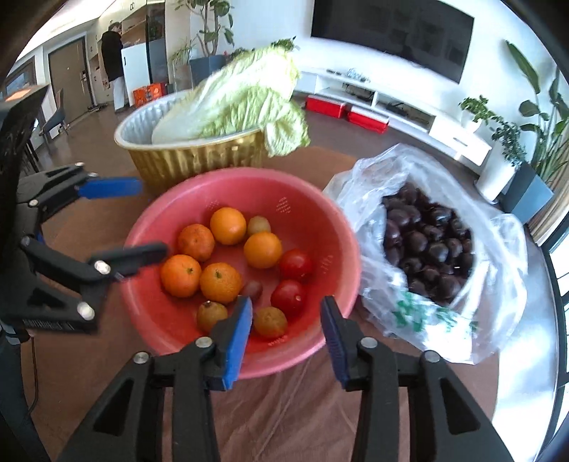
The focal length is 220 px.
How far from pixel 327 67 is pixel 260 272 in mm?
2113

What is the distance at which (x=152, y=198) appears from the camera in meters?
0.263

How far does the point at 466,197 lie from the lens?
155mm

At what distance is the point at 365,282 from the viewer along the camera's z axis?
15.6 cm

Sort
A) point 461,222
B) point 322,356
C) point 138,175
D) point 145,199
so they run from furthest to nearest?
point 138,175
point 145,199
point 461,222
point 322,356

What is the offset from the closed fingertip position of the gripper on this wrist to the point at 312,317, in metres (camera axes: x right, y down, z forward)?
(0.018, 0.012, 0.013)

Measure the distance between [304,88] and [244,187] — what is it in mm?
1825

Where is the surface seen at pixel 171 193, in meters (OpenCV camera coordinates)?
(-0.112, -0.052, 0.189)

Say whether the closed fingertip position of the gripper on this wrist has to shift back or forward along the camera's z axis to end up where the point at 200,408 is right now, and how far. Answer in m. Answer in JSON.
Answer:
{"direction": "back", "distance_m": 0.084}

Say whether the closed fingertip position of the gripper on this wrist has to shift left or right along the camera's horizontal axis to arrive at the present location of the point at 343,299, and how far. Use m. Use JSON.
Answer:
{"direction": "right", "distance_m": 0.038}

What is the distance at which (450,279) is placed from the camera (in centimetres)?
17.4

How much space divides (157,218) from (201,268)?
0.067m

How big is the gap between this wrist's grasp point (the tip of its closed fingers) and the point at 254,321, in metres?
0.043

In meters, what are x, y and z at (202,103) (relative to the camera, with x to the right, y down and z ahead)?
(-0.087, -0.149, 0.180)

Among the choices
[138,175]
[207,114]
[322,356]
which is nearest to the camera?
[322,356]

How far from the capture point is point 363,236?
17.6 centimetres

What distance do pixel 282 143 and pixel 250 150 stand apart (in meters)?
0.046

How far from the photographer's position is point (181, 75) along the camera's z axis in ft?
5.814

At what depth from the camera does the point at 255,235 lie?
199mm

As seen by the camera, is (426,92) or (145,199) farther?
(426,92)

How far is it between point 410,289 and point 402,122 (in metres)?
1.915

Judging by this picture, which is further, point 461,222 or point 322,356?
point 461,222

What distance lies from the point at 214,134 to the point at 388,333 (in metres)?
0.259

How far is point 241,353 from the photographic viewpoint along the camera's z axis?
0.275 feet

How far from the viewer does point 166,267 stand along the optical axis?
0.551ft

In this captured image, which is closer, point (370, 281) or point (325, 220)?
point (370, 281)

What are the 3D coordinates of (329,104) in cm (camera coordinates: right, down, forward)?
(38.9, -124.2, 158.4)
